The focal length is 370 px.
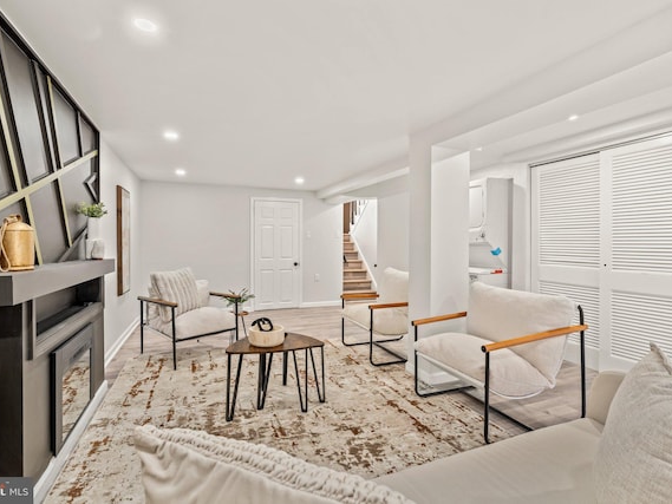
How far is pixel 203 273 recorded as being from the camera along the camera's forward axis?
637cm

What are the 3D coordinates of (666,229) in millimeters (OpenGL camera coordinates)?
(2677, 182, -3011)

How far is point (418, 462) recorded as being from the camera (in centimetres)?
206

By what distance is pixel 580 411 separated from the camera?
2.65m

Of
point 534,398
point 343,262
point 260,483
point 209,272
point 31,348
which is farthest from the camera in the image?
point 343,262

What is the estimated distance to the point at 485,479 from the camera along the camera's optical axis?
1219 millimetres

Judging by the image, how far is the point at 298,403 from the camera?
2819 mm

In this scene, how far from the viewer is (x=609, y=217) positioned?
11.1ft

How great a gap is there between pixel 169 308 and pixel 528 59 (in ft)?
11.9

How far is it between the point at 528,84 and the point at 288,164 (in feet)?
10.3

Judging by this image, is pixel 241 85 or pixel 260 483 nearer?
pixel 260 483

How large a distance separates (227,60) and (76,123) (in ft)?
5.00

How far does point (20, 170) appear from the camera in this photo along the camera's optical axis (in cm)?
185

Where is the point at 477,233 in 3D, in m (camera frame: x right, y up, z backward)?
(1.62, 0.22, -4.22)

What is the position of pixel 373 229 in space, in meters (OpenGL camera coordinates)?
(0.86, 0.51, -8.35)

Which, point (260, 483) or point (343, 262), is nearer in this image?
point (260, 483)

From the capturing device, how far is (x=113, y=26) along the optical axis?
1.74 m

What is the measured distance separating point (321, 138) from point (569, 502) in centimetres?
327

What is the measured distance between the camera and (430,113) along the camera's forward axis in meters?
2.93

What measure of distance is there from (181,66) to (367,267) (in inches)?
263

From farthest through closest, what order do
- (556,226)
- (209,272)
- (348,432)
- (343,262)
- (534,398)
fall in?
(343,262)
(209,272)
(556,226)
(534,398)
(348,432)

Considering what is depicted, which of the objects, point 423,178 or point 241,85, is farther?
point 423,178

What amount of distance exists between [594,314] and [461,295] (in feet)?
4.46
